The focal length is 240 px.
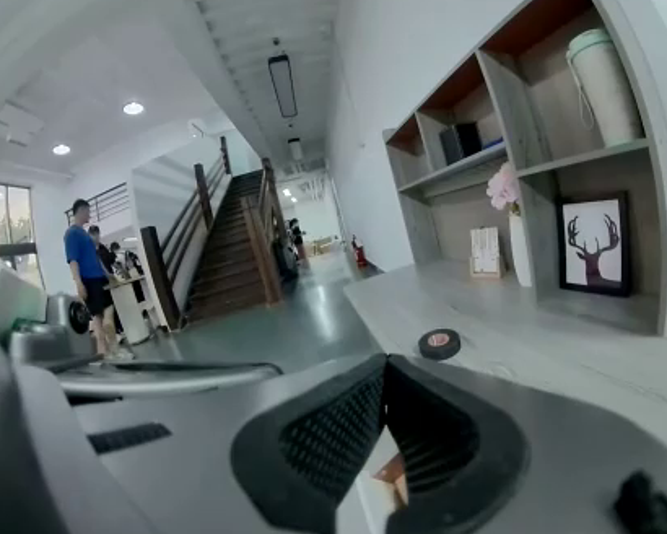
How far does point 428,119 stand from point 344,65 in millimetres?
1725

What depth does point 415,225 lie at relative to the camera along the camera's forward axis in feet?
3.178

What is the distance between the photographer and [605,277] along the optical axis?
0.954ft

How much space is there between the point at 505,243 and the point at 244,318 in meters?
2.628

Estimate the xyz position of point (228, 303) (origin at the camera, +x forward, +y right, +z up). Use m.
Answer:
(3.104, -1.325, -0.471)

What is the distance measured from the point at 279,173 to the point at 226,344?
10.701ft

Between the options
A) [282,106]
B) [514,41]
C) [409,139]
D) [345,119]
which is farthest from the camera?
[282,106]

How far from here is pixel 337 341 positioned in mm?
1569

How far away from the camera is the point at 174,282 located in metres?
3.144

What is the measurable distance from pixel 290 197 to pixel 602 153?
4.470 metres

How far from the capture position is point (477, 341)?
14.96 inches

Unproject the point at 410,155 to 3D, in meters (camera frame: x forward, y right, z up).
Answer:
(0.927, 0.315, 0.471)

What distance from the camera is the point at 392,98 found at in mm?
1063

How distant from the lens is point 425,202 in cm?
95.9

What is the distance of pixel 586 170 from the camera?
291 mm

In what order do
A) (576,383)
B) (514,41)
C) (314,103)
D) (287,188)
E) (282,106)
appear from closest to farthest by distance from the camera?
(576,383) → (514,41) → (282,106) → (314,103) → (287,188)

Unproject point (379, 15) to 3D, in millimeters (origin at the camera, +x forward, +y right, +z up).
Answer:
(843, 164, 1253)

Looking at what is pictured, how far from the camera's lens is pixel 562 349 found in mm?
260

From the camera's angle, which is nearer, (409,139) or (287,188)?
(409,139)

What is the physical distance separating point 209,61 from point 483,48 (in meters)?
2.469

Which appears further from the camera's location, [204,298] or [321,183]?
[321,183]

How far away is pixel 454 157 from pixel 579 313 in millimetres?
511
